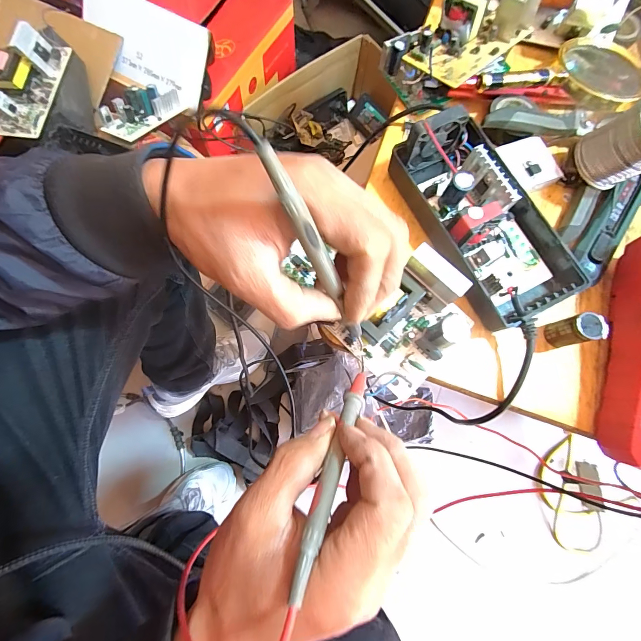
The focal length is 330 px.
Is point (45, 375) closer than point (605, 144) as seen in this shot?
No

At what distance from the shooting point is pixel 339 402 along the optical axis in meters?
0.68

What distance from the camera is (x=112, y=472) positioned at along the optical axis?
71.9 centimetres

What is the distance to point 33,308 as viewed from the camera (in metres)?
0.25

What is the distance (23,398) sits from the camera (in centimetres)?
30.7

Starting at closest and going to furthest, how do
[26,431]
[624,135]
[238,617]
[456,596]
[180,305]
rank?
[238,617], [624,135], [26,431], [180,305], [456,596]

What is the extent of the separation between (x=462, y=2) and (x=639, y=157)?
20.1 centimetres

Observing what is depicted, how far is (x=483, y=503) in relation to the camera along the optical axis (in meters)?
0.75

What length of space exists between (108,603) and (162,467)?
48.2 cm

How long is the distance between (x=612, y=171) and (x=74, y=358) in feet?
1.69

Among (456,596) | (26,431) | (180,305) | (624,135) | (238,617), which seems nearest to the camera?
(238,617)

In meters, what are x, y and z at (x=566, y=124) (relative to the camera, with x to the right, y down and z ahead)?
(0.227, -0.181, 0.309)

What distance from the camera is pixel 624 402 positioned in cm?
24.4

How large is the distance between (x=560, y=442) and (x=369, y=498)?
82.1 centimetres

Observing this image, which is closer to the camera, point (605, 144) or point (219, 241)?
point (219, 241)

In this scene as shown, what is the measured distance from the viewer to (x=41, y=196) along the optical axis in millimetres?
196

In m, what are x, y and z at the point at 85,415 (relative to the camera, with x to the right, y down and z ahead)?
(-0.238, 0.096, 0.339)

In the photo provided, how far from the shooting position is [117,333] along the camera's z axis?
13.21 inches

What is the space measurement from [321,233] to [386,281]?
5.0cm

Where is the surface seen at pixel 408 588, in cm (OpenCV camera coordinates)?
(18.6, 56.6, 70.6)

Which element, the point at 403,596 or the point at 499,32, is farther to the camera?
the point at 403,596

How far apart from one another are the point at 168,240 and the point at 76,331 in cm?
18.9

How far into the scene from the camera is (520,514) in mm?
746
